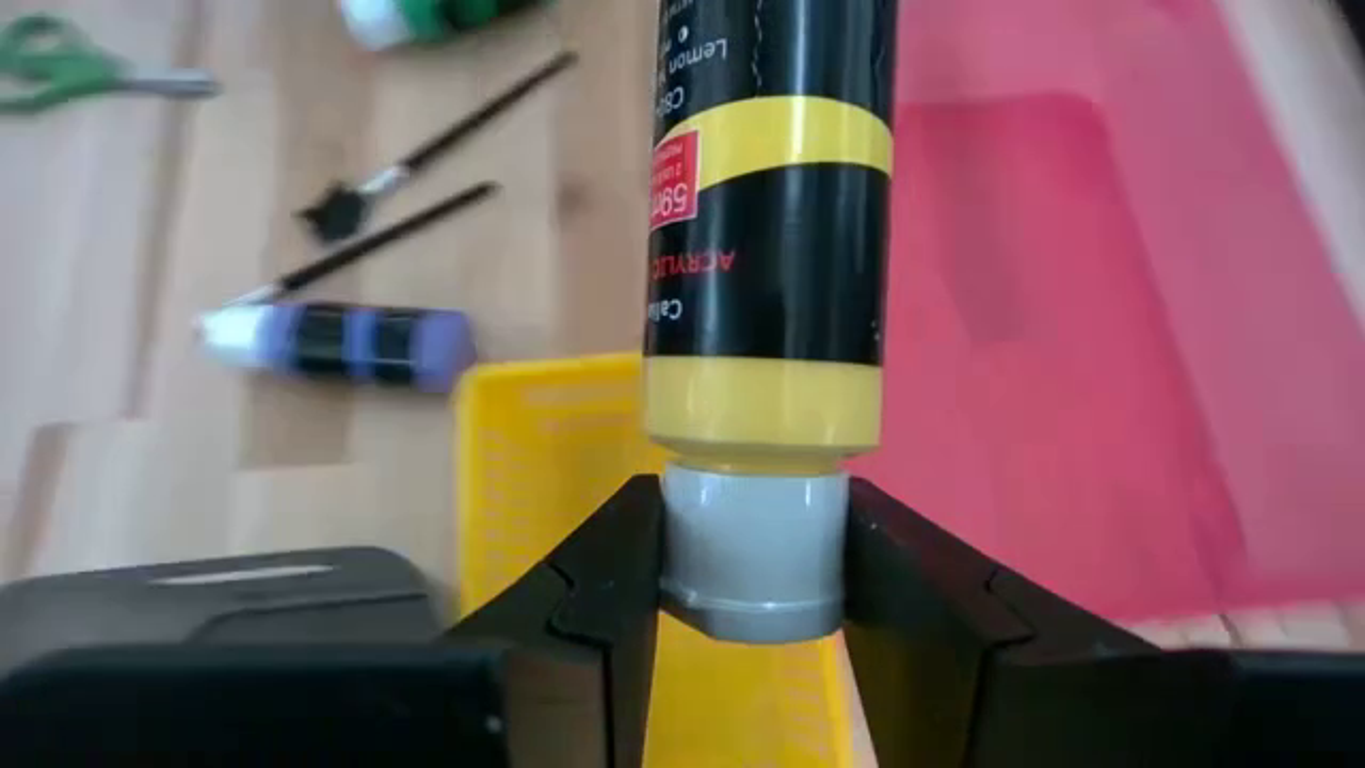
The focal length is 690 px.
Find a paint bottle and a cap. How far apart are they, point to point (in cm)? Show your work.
Paint bottle: pixel (771, 182), depth ≈ 8.5 cm
Cap: pixel (751, 585), depth ≈ 8.7 cm
Offset in the image plane ≈ 5.0 cm
Depth offset = 8.7 - 8.5 = 0.2 cm
Straight-line distance = √(offset in the image plane² + depth offset²) = √(5.0² + 0.2²) = 5.0 cm
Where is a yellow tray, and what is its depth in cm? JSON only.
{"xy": [551, 446], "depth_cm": 28.2}
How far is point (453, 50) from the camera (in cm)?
35.2
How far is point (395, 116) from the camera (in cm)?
34.0
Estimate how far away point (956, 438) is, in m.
0.287
